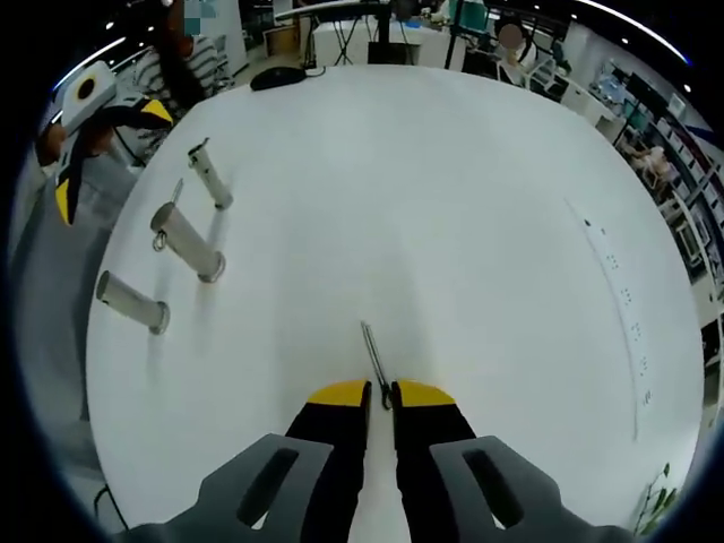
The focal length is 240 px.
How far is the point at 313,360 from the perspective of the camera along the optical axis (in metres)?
0.128

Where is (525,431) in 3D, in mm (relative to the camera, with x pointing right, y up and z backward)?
(98, -101, -108)

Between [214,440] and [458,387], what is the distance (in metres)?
0.156

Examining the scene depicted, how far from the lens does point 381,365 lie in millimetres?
128

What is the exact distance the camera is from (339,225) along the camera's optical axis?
16.9 centimetres

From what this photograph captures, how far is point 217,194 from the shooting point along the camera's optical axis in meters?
0.157

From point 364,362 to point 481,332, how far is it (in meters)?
0.075

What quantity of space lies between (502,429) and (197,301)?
22.2 centimetres

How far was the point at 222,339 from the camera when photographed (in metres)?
0.129

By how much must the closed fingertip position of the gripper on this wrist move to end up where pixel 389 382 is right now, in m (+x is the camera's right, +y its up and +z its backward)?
(0.005, 0.003, 0.002)

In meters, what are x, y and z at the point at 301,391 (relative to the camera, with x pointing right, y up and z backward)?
(-0.041, -0.065, -0.119)

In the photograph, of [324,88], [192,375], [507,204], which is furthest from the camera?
[324,88]

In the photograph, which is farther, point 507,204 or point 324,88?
point 324,88

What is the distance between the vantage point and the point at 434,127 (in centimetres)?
24.2

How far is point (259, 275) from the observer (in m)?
0.149

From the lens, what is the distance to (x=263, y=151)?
21.2 cm

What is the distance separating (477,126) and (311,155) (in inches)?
8.82

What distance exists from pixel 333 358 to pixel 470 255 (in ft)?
0.379

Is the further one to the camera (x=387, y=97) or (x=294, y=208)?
(x=387, y=97)

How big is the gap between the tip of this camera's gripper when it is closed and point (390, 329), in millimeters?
33

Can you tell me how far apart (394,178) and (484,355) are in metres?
0.156

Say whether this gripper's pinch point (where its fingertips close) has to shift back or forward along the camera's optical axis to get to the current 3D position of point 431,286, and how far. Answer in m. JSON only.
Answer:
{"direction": "forward", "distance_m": 0.025}

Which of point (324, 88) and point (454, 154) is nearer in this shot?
point (454, 154)

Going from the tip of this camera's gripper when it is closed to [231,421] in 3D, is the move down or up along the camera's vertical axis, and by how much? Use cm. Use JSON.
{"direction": "down", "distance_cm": 2.6}

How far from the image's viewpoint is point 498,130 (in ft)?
0.846

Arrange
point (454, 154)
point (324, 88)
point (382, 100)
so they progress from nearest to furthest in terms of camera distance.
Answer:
point (454, 154) < point (382, 100) < point (324, 88)

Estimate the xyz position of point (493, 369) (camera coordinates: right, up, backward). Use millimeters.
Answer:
(74, -57, -127)
